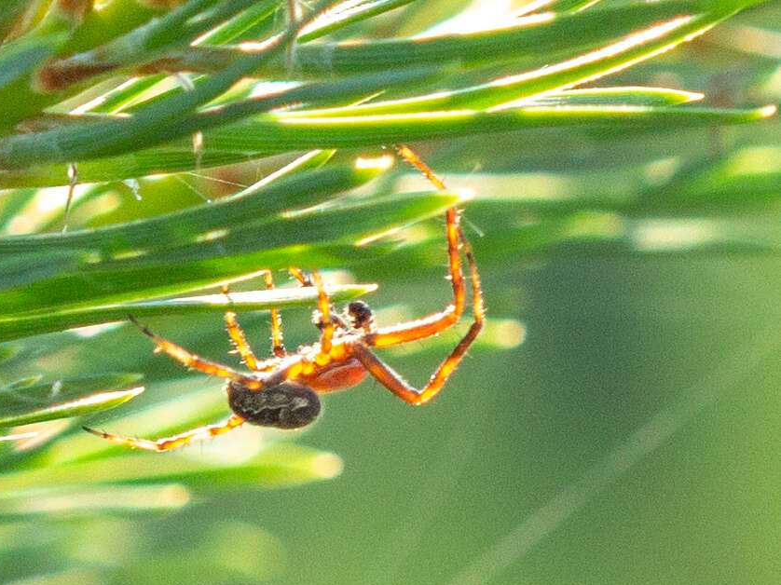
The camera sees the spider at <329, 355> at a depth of 7 cm.
